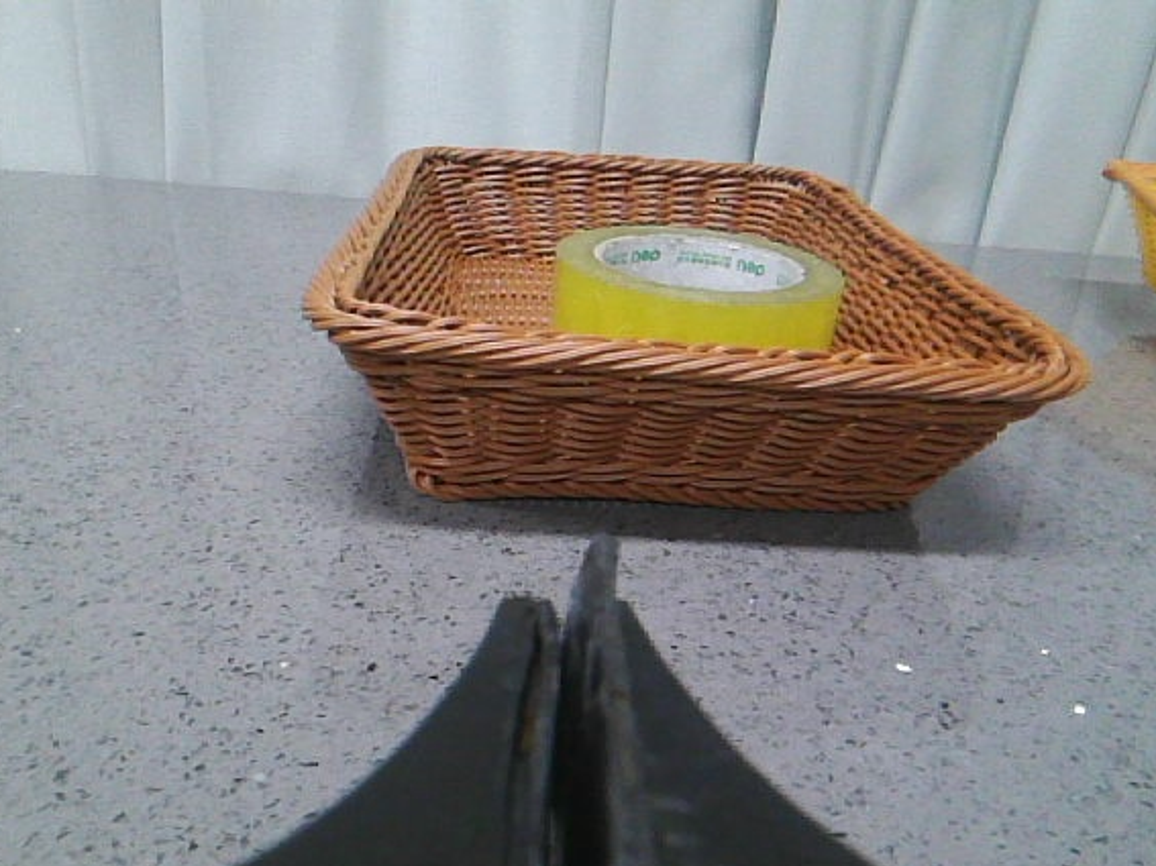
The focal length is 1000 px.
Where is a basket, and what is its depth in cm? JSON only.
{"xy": [502, 406], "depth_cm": 29.3}
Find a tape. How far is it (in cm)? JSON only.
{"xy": [628, 280], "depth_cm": 35.3}
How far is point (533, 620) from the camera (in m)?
0.113
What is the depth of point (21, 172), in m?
0.733
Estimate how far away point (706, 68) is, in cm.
72.2
